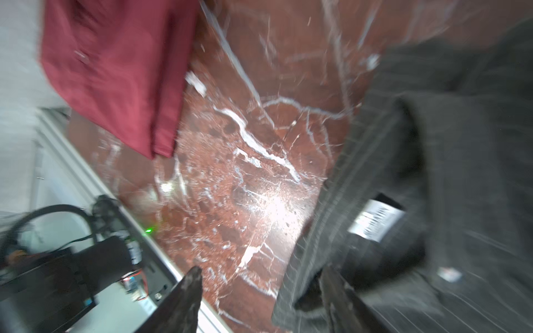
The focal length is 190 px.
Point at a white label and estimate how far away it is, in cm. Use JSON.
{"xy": [378, 216], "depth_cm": 13.9}
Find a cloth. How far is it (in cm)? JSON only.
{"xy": [115, 51], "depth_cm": 20.7}
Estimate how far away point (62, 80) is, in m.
0.266
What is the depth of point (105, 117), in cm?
24.8
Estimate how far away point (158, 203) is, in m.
0.277
